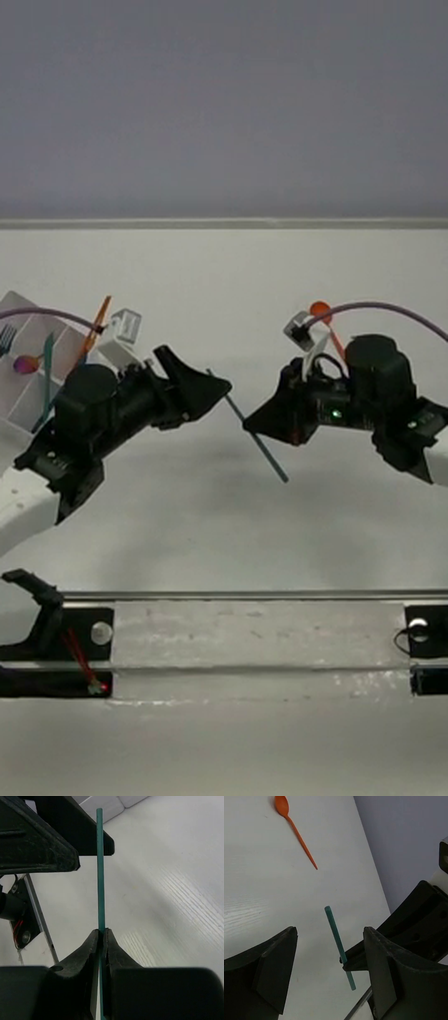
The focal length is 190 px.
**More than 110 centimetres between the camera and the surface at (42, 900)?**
No.

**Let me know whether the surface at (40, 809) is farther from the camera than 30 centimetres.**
No.

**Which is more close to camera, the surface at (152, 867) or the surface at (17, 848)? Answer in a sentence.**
The surface at (17, 848) is nearer.

